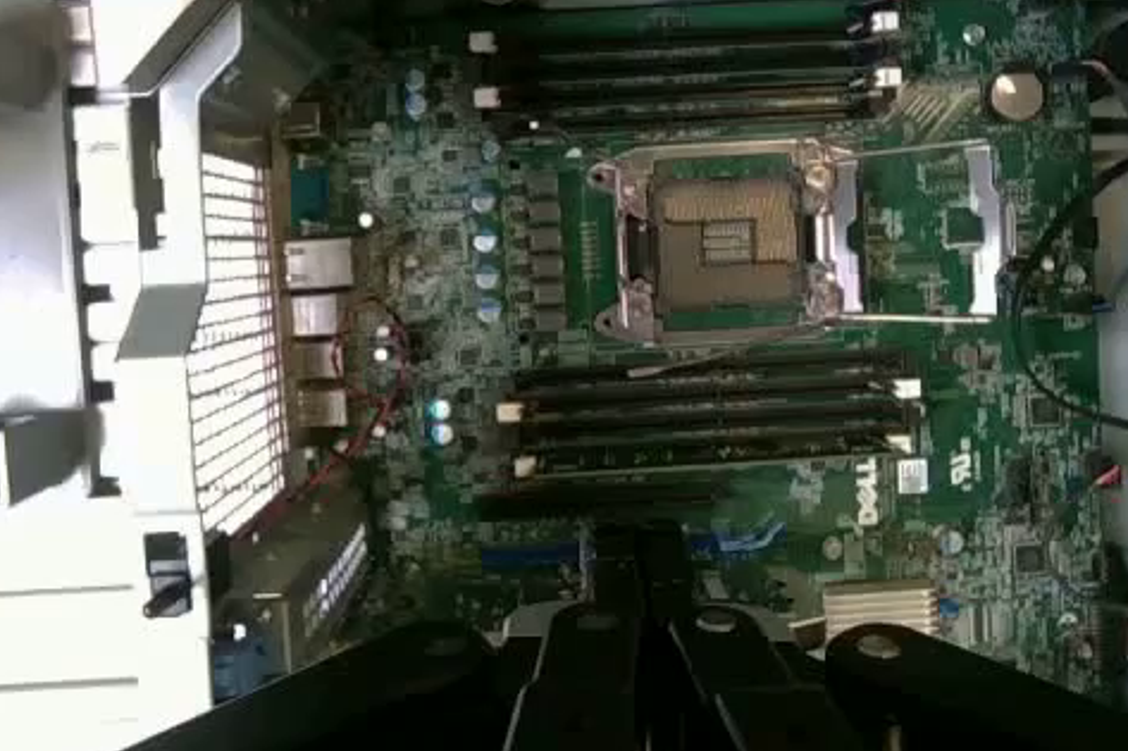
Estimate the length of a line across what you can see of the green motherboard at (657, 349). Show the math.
Real size ~ 25.9 cm
Endpoints: (342, 358), (1010, 341)
Size in the image = sqrt((1010 - 342)**2 + (358 - 341)**2) = 668 px
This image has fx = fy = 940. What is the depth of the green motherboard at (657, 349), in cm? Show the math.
Depth = focal length * real size / size in the image = 940 * 25.9 / 668 = 36.4 cm
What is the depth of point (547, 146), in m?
0.361
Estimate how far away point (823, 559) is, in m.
0.368
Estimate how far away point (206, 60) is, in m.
0.223
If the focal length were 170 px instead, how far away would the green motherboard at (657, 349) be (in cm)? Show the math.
Depth = focal length * real size / size in the image = 170 * 25.9 / 668 = 6.6 cm
